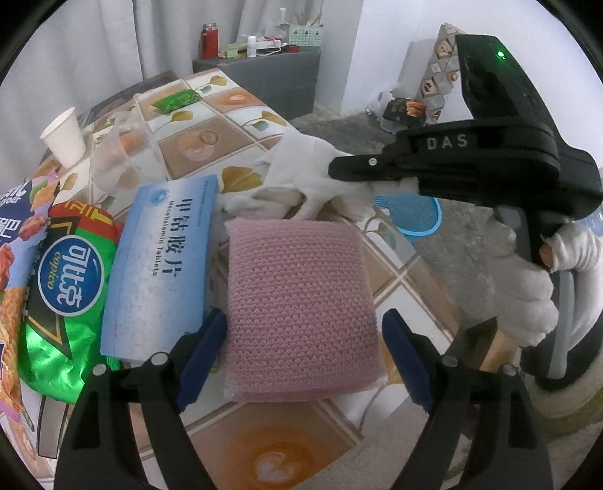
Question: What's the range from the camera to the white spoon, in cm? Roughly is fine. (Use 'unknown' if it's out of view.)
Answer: unknown

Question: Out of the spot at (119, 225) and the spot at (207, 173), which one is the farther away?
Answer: the spot at (207, 173)

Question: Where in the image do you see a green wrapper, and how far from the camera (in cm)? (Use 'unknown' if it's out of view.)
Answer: (177, 100), 26 centimeters

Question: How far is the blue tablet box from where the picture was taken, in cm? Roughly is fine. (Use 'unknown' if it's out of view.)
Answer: 12 centimeters

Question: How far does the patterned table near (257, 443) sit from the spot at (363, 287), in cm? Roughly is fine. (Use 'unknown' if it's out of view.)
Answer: 11 centimeters

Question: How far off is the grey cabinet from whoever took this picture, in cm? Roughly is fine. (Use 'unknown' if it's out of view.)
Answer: 80 centimeters

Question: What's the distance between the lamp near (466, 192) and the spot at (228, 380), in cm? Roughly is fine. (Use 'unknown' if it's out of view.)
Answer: unknown

